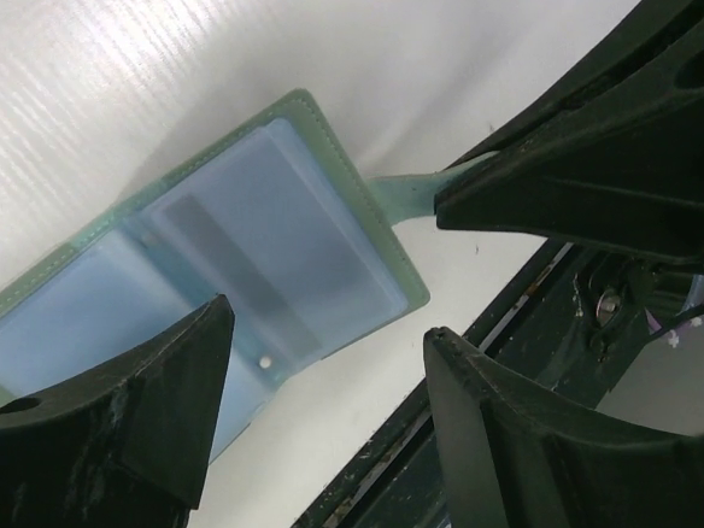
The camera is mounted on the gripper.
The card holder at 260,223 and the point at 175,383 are 3.1 inches apart.
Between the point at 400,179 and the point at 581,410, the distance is 4.1 inches.
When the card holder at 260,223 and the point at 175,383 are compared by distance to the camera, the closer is the point at 175,383.
